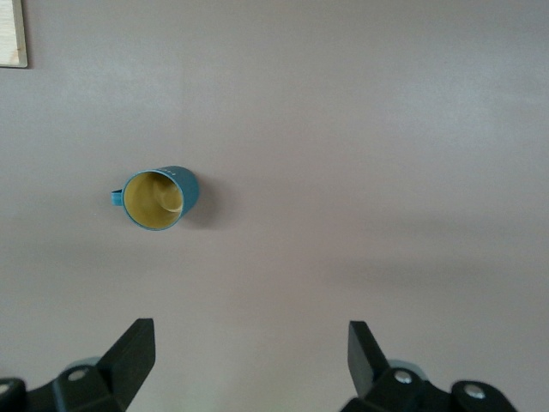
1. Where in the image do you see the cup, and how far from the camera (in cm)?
159,197, 52.7cm
